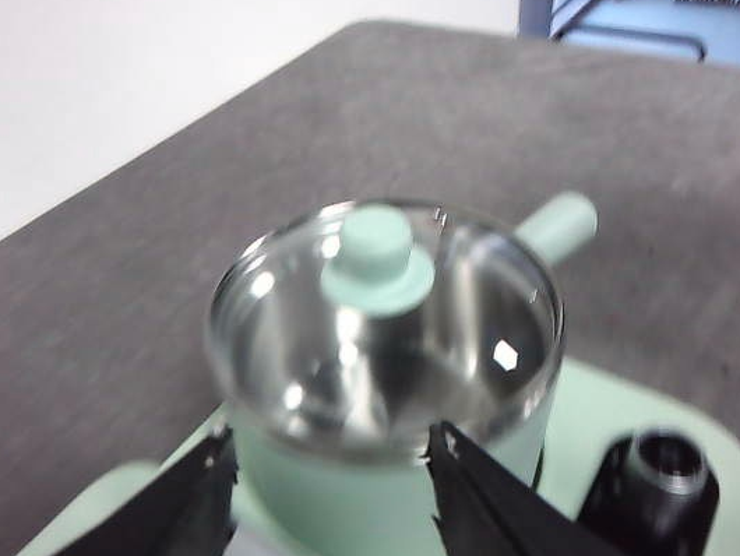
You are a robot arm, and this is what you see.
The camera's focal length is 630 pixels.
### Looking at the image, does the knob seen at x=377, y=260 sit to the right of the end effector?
yes

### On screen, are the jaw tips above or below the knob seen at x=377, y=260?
below

